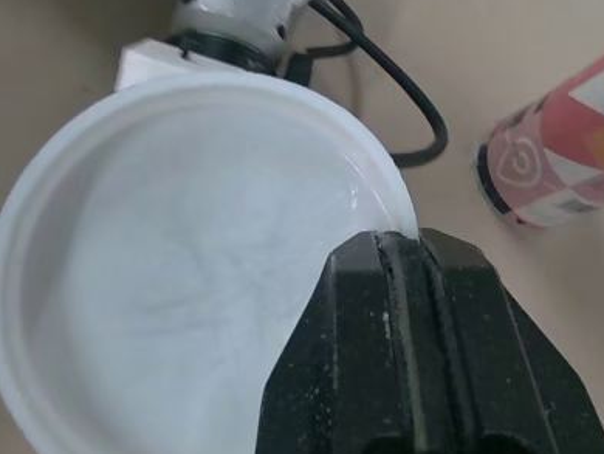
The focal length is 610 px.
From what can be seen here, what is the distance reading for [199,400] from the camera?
109 mm

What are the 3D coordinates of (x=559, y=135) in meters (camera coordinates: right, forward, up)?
(0.114, 0.259, 0.040)

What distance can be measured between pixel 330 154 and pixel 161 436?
0.184 feet

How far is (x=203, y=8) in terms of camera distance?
0.216m

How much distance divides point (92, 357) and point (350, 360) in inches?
2.31

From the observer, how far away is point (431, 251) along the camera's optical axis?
78 millimetres

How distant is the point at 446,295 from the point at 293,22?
0.623 feet

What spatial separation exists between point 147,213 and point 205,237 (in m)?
0.011

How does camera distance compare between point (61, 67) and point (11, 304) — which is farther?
point (61, 67)

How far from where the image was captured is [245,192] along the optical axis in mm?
110

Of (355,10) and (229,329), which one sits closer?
(229,329)

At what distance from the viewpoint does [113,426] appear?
103 millimetres

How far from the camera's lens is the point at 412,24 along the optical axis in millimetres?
336

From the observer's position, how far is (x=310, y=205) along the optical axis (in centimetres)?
11.1

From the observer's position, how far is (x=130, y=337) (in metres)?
0.108

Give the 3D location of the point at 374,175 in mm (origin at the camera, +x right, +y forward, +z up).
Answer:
(13, 107, 9)
